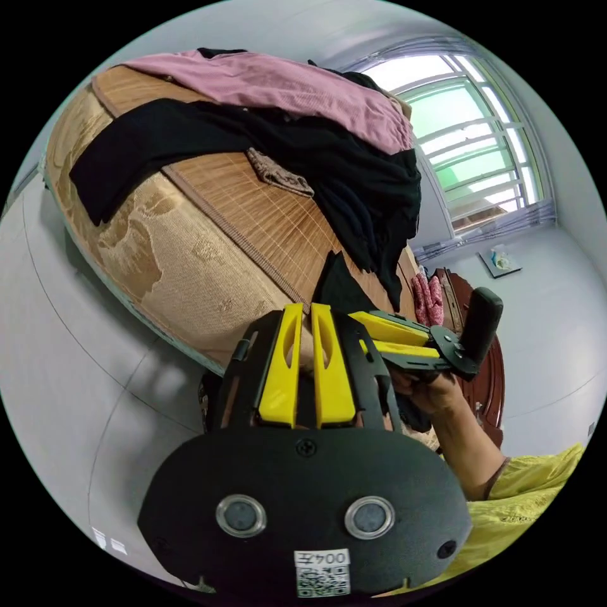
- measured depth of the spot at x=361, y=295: 15.0 inches.
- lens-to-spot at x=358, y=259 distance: 16.6 inches.
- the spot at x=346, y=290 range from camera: 13.2 inches.
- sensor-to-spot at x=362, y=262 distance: 16.8 inches.
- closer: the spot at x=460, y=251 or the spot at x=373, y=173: The spot at x=373, y=173.
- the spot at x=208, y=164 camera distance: 7.2 inches.
